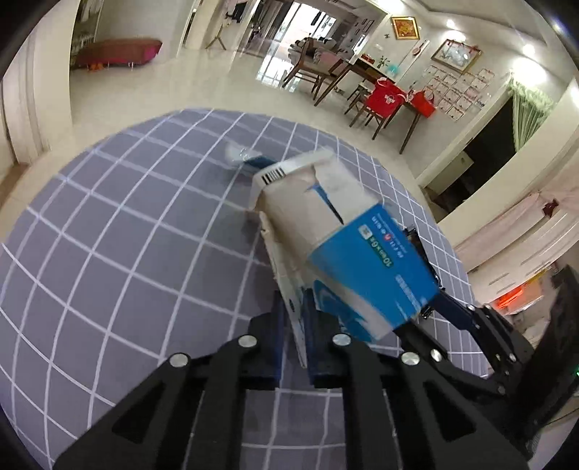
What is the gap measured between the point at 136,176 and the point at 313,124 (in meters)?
2.267

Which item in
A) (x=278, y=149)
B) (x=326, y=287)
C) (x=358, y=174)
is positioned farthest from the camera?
(x=358, y=174)

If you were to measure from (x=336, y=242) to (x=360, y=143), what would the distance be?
8.488 feet

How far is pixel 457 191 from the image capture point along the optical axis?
8.476 feet

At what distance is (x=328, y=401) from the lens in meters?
0.108

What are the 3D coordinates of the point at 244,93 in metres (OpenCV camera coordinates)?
(-0.484, -1.513, 1.862)

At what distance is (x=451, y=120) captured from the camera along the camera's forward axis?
1.945 metres

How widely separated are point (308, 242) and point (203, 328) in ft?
0.235

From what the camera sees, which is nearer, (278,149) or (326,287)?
(326,287)

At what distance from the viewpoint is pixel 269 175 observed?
0.412 feet

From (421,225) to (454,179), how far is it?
305.4 cm

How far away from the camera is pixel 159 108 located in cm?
125.3

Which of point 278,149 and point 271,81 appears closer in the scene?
point 278,149

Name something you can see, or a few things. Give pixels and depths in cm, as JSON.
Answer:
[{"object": "crushed blue-and-white box", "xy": [366, 260], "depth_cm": 11.3}]

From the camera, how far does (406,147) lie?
8.899 ft

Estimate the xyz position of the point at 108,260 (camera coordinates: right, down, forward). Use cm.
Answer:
(-10.3, 1.0, 9.3)

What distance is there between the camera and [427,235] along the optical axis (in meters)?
0.261

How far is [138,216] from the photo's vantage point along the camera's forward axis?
11.4 centimetres
